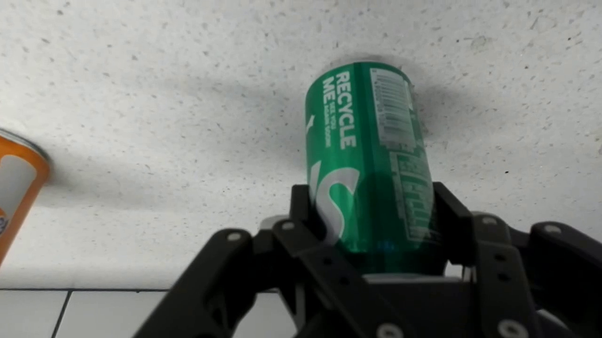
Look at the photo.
Estimate the camera's range to the spot at pixel <146, 214>. (in centimeters) Digits only. 29.5
closer one? the spot at pixel <81, 233> / the green can near <362, 131> green can near <362, 131>
depth of the spot at pixel <50, 55>
(in centimeters) Digits only. 16.9
Depth check: which is nearer the camera, the spot at pixel <296, 227> or the spot at pixel <196, 225>? spot at pixel <296, 227>
Looking at this photo, what's the depth of the spot at pixel <167, 305> (centimeters)? Digits only. 8.5
What's the length of the vector from the spot at pixel <167, 305> to the green can near <362, 131> (centimeters)? Digits only. 9.8
